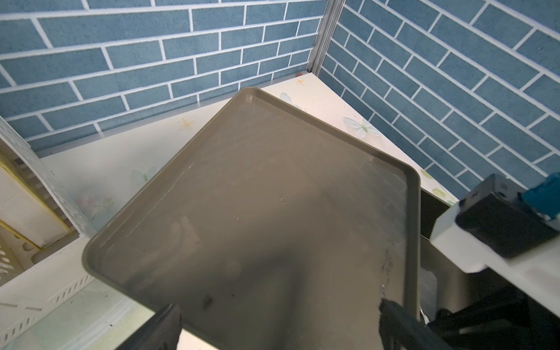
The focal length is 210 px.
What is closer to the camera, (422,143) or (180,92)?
(180,92)

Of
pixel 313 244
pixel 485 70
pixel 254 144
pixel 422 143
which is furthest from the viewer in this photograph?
pixel 422 143

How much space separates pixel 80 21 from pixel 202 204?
1.166ft

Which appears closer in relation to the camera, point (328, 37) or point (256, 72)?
point (256, 72)

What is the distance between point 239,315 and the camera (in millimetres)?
120

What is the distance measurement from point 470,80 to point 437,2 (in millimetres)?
172

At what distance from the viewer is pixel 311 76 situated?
27.19 inches

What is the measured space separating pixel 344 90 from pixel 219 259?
693 mm

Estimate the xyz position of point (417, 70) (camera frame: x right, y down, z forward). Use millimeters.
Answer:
(341, -242, 536)

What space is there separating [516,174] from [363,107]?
0.389 m

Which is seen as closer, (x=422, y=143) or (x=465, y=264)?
(x=465, y=264)

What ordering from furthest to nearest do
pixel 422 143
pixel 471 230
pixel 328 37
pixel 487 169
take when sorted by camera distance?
pixel 328 37, pixel 422 143, pixel 487 169, pixel 471 230

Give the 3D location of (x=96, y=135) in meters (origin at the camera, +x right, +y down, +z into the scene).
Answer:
(-0.361, -0.072, 0.414)

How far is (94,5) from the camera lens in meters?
0.306

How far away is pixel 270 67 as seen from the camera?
2.010 ft

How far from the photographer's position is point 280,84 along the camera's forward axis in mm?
621

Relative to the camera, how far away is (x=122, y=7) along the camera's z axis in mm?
325

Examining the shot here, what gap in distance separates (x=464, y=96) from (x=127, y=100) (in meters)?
0.724

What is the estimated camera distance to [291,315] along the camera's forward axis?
126mm

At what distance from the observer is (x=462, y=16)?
17.56 inches

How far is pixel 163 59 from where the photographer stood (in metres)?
0.410

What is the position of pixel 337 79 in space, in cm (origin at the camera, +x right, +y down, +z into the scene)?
(18.9, -29.1, 70.5)

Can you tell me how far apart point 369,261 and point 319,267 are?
0.135ft
